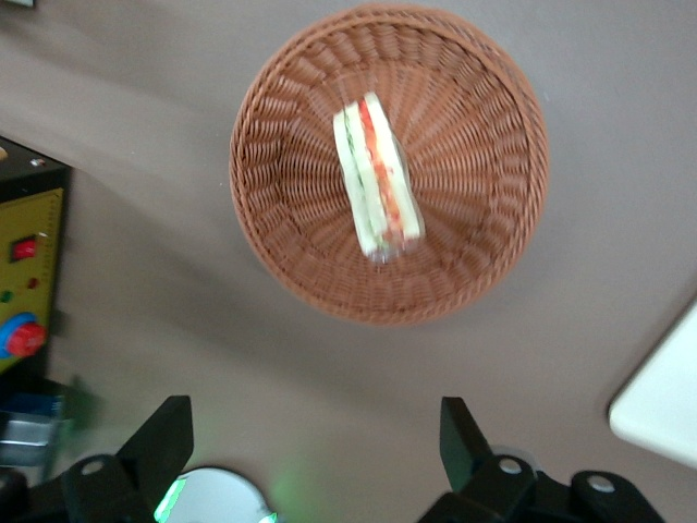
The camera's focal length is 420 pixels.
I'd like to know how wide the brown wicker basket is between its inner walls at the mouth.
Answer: 27.5 centimeters
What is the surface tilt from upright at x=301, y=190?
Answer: 86°
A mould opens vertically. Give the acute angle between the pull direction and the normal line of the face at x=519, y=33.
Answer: 0°
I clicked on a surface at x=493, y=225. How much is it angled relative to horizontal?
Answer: 55°
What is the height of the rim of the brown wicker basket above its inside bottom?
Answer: 4.1 centimeters
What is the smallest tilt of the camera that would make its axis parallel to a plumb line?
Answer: 23°
